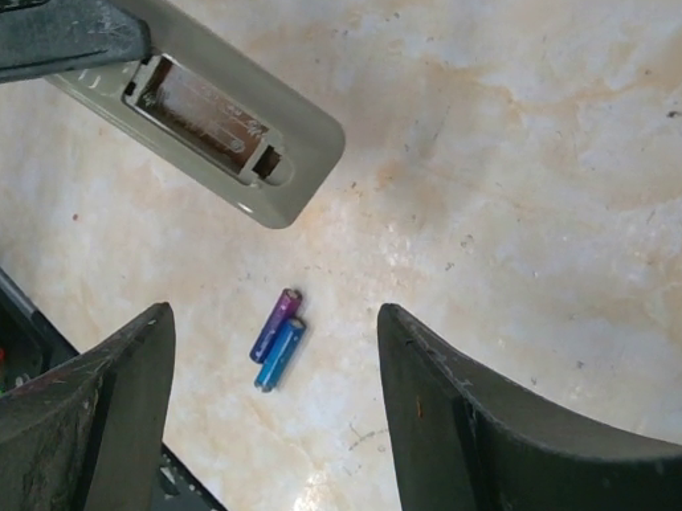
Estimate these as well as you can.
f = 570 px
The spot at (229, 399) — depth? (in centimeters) It's about 32.3 cm away.
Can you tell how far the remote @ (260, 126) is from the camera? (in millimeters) Somewhere near 199 mm.
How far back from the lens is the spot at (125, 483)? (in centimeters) Depth: 10.0 cm.
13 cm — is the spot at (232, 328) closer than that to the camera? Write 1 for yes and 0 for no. 0
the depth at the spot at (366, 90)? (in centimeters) About 26.7 cm from the camera.
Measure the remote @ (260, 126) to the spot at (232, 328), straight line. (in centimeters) My estimate is 15.4 cm.
